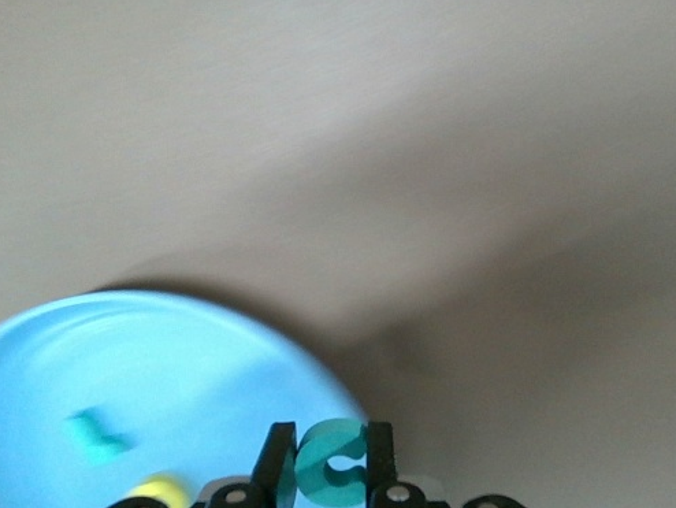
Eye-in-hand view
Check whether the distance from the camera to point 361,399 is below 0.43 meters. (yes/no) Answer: yes
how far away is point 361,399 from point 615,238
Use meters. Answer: about 0.123 meters
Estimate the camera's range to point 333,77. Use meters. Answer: about 0.197 meters
